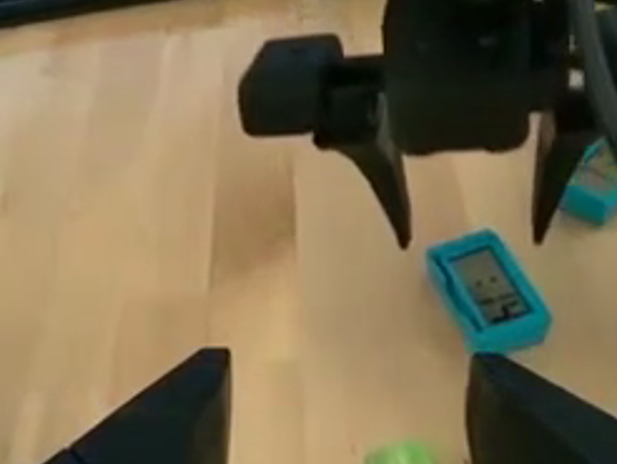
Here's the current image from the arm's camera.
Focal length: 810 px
The real-world width of the blue block near [500, 312] is close to 4 centimeters.
